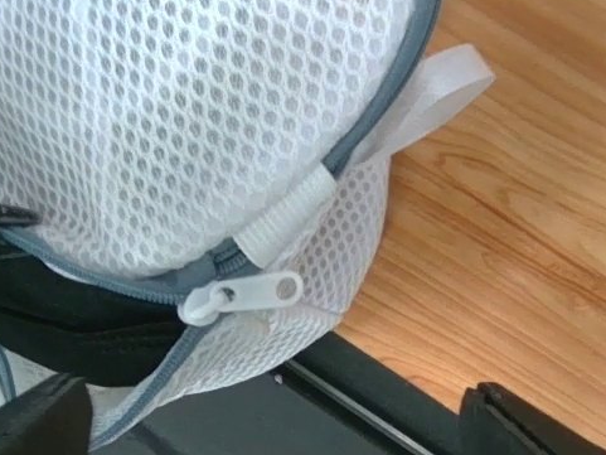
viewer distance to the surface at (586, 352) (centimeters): 27
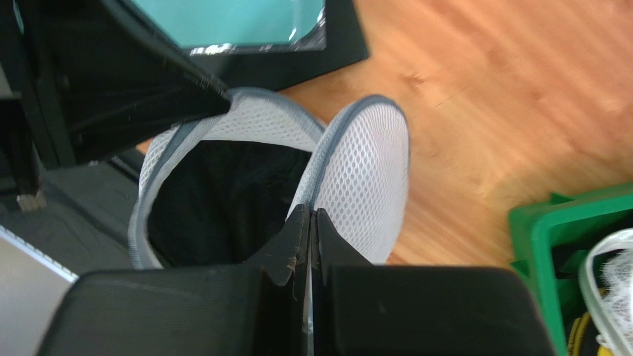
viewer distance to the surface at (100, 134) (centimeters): 13
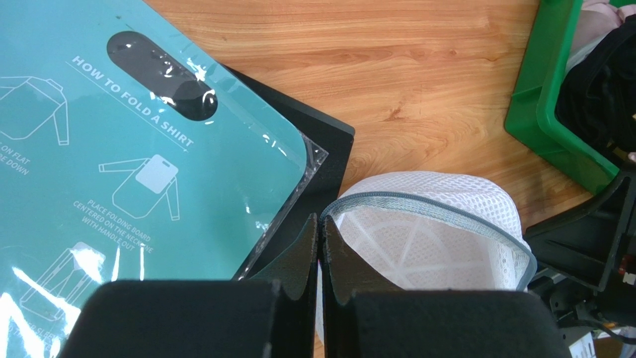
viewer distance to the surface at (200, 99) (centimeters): 25
